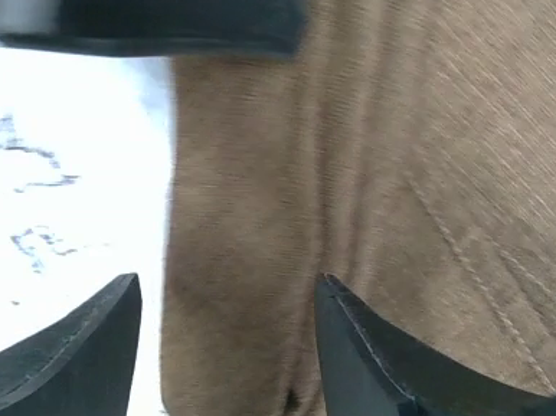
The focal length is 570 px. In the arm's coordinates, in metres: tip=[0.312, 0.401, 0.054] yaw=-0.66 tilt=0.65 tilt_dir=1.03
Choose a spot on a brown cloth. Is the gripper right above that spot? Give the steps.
Brown cloth: at (477, 146)
Spot straight below the gripper: (237, 256)
Gap right in the picture ≈ 0.071 m
Gap up in the picture ≈ 0.034 m
Picture right, in the arm's axes = (cos(yaw), sin(yaw)) = (cos(-0.66), sin(-0.66)) = (0.790, -0.613)
Picture up, in the arm's axes = (-sin(yaw), cos(yaw)) = (0.613, 0.790)
Move = gap right × picture right + gap up × picture up = 0.071 × (0.790, -0.613) + 0.034 × (0.613, 0.790) = (0.077, -0.017) m
New position = tip + move = (0.312, 0.401) + (0.077, -0.017) = (0.389, 0.384) m
Distance to move = √(0.077² + (-0.017)²) = 0.079 m
Lined up (within 0.02 m)? 0.079 ≥ 0.02, so no
